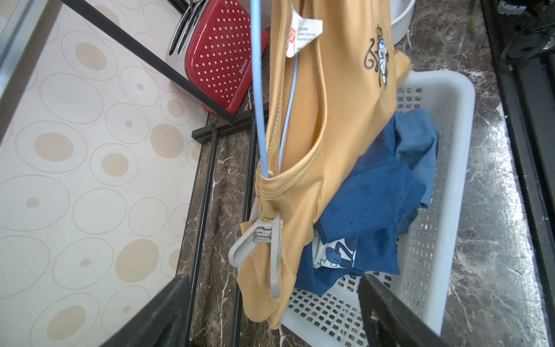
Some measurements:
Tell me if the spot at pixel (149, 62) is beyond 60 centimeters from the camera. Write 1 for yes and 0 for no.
0
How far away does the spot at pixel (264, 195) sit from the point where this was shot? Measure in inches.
roughly 5.4 inches
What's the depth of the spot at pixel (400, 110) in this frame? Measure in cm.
roughly 29.8 centimeters
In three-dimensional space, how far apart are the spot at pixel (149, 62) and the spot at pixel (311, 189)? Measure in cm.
roughly 41.0 centimeters
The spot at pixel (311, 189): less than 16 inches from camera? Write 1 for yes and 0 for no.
1
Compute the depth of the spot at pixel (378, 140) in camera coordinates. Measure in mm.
roughly 238 millimeters
